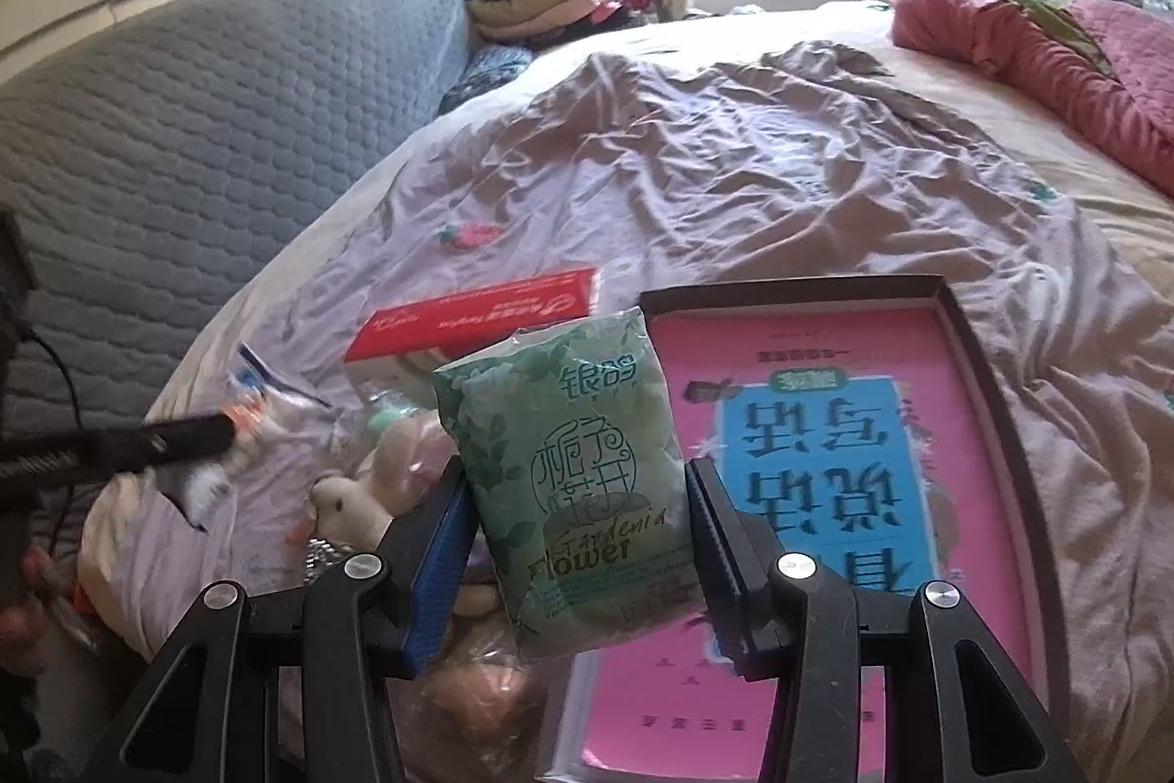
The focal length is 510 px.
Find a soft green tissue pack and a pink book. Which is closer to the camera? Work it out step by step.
Soft green tissue pack: pixel (571, 474), depth: about 10.3 cm
Pink book: pixel (824, 474), depth: about 24.2 cm
Depths: 10.3 < 24.2
Closer to the camera: soft green tissue pack
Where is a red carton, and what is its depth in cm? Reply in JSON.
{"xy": [473, 310], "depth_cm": 31.3}
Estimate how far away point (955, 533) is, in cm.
19.0
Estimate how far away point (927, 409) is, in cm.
24.8
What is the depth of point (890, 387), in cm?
26.7
